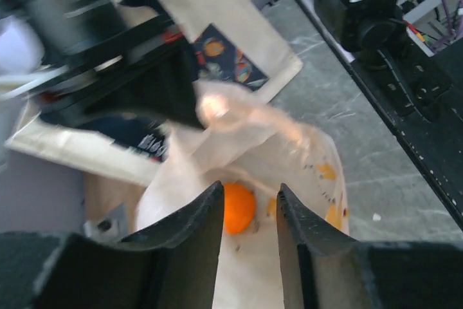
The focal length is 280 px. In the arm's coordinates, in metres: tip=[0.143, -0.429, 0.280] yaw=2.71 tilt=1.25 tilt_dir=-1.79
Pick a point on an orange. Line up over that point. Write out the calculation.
Orange: at (240, 207)
Spot straight below the gripper: (366, 221)
Error right in the image ~ -0.177 m
Error up in the image ~ 0.024 m
Image right, in the arm's axes = (cos(yaw), sin(yaw)) = (cos(2.71), sin(2.71)) = (-0.908, 0.418)
Image up, in the arm's axes = (-sin(yaw), cos(yaw)) = (-0.418, -0.908)
Move = error right * image right + error up * image up = -0.177 * (-0.908, 0.418) + 0.024 * (-0.418, -0.908) = (0.151, -0.096) m
Target = tip + move = (0.143, -0.429) + (0.151, -0.096) = (0.294, -0.525) m
Distance to move = sqrt(0.151**2 + (-0.096)**2) = 0.179 m
Lined up already (within 0.02 m)? 0.179 >= 0.02, so no
